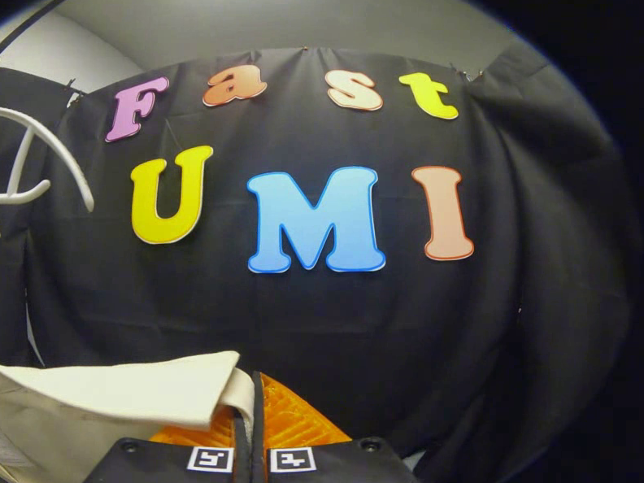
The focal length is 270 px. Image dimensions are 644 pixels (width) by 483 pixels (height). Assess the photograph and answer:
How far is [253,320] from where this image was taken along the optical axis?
62.3 centimetres

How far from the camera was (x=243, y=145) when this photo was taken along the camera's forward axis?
68.5cm

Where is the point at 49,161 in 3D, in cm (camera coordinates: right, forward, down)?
(-112.3, 60.7, -46.3)

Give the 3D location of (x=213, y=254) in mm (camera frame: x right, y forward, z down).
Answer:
(-281, 635, 38)

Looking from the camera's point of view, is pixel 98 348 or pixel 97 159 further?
pixel 97 159

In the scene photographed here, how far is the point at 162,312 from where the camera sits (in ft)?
1.965

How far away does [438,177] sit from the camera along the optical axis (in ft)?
2.337

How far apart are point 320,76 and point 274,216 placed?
1.993ft

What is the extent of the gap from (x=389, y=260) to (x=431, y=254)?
0.129 metres

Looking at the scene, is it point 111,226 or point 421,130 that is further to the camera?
point 421,130

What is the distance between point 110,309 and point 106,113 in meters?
0.906

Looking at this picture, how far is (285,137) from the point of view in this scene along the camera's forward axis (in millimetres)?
695

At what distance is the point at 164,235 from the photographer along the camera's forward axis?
630 mm

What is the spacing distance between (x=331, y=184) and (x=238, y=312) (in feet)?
1.485

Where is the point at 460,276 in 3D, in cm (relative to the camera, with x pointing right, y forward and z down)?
(41.6, 68.6, 10.2)

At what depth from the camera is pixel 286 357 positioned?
0.620 meters

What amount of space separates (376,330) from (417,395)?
0.331 metres

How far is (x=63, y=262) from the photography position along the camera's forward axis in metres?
0.572

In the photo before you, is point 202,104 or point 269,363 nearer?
point 269,363

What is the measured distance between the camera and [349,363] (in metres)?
0.635

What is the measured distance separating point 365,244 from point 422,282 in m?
0.201
